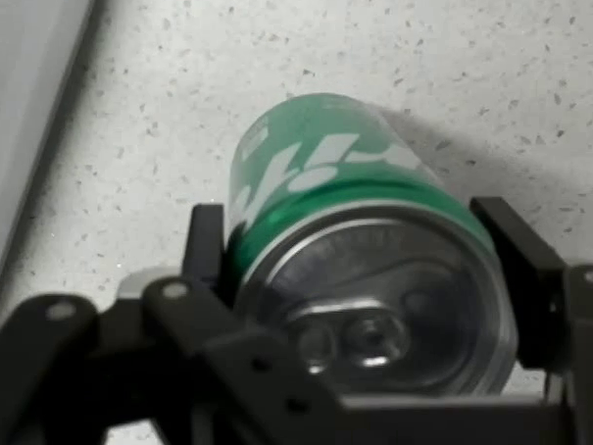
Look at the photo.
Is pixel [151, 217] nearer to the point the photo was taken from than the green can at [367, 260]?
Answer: No.
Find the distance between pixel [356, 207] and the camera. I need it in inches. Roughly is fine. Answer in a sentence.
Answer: I'd say 5 inches.
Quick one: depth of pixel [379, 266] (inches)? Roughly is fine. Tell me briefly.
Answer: 5 inches from the camera.
